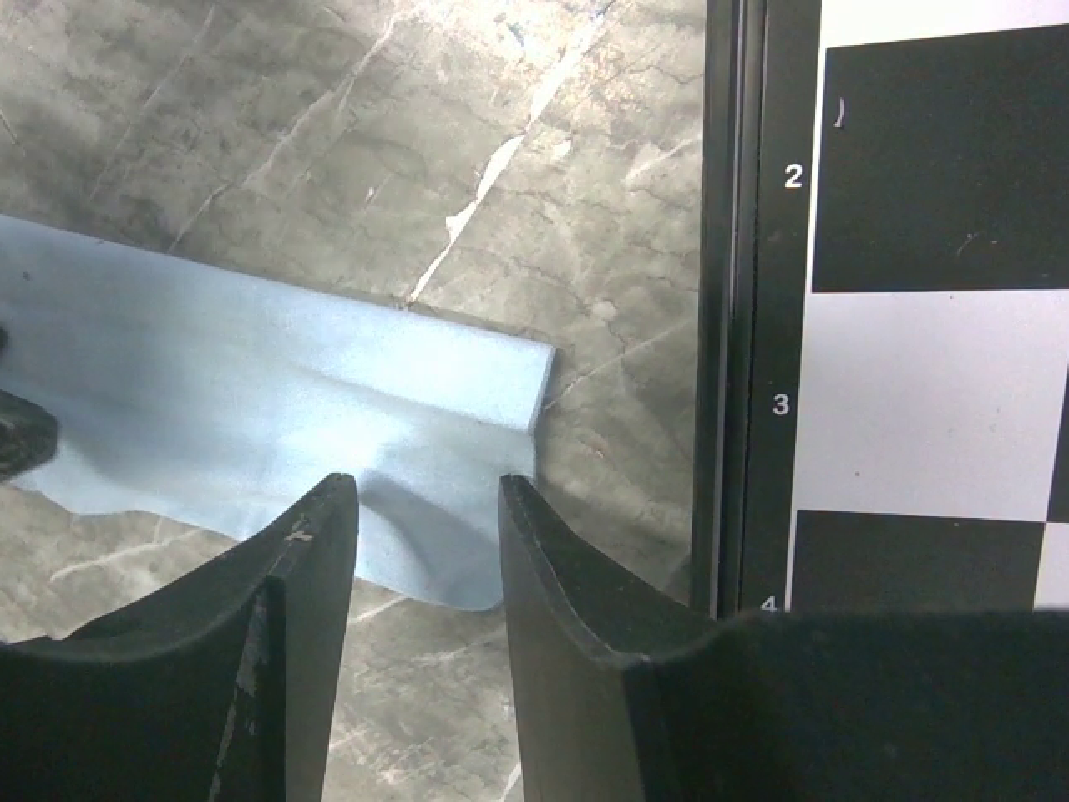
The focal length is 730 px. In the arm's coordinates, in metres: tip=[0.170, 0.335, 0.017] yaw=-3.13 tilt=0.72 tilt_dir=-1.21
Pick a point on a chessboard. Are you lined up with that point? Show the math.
Chessboard: pixel (941, 493)
Spot straight below the gripper: (435, 476)
Offset right in the picture ~ 0.089 m
Offset up in the picture ~ 0.011 m (measured parallel to the ground, though from here the point appears below the landing spot)
Picture right, in the arm's axes = (cos(yaw), sin(yaw)) = (cos(-3.13), sin(-3.13)) = (-1.000, -0.012)
Picture up, in the arm's axes = (-sin(yaw), cos(yaw)) = (0.012, -1.000)
Move = offset right * picture right + offset up * picture up = 0.089 * (-1.000, -0.012) + 0.011 * (0.012, -1.000) = (-0.089, -0.012) m
Goal = tip + move = (0.170, 0.335) + (-0.089, -0.012) = (0.081, 0.323) m
Distance to move = sqrt((-0.089)**2 + (-0.012)**2) = 0.090 m
Lined up (within 0.02 m)? 0.090 >= 0.02, so no
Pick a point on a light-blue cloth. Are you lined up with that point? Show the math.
Light-blue cloth: pixel (227, 383)
Spot straight below the gripper: (435, 476)
Offset right in the picture ~ -0.050 m
Offset up in the picture ~ 0.019 m
Picture right, in the arm's axes = (cos(yaw), sin(yaw)) = (cos(-3.13), sin(-3.13)) = (-1.000, -0.012)
Picture up, in the arm's axes = (-sin(yaw), cos(yaw)) = (0.012, -1.000)
Move = offset right * picture right + offset up * picture up = -0.050 * (-1.000, -0.012) + 0.019 * (0.012, -1.000) = (0.050, -0.018) m
Goal = tip + move = (0.170, 0.335) + (0.050, -0.018) = (0.220, 0.317) m
Distance to move = sqrt(0.050**2 + (-0.018)**2) = 0.053 m
Lined up (within 0.02 m)? 0.053 >= 0.02, so no
